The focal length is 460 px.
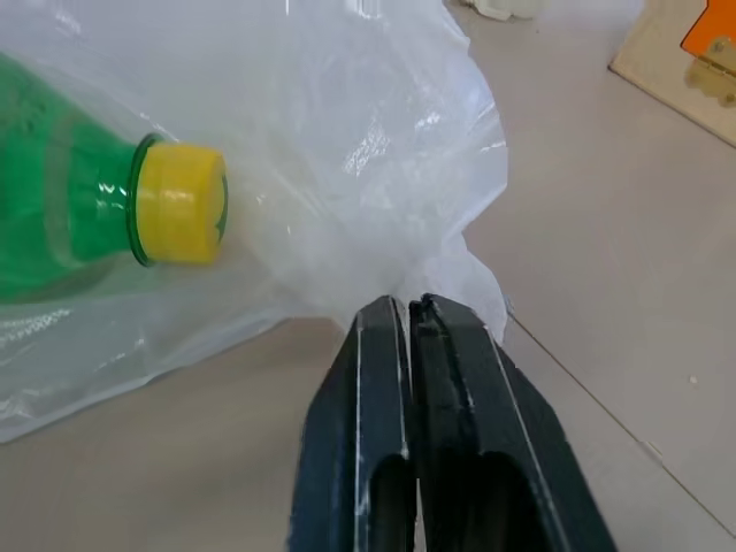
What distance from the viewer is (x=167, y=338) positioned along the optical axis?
11.6 cm

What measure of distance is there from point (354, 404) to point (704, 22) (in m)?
0.269

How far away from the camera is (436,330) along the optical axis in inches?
2.96

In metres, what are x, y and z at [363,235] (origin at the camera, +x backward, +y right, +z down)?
(-0.115, 0.001, -0.010)

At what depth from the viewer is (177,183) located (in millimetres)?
102

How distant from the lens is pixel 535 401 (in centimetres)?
6.3

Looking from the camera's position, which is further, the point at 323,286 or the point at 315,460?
the point at 323,286

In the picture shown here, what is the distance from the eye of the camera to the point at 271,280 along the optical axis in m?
0.116

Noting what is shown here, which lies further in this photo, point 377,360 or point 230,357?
point 230,357

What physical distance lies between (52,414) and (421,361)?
0.084m

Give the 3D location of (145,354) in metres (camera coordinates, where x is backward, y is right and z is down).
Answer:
(-0.113, -0.054, 0.020)

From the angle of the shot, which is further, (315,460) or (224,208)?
(224,208)

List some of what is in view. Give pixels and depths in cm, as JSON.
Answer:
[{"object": "bottle", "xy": [79, 217], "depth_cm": 9.9}]

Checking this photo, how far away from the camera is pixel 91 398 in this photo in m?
0.103

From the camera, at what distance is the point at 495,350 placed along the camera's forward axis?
0.232 ft

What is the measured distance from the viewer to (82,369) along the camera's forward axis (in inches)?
4.16

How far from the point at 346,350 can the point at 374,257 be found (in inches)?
1.72
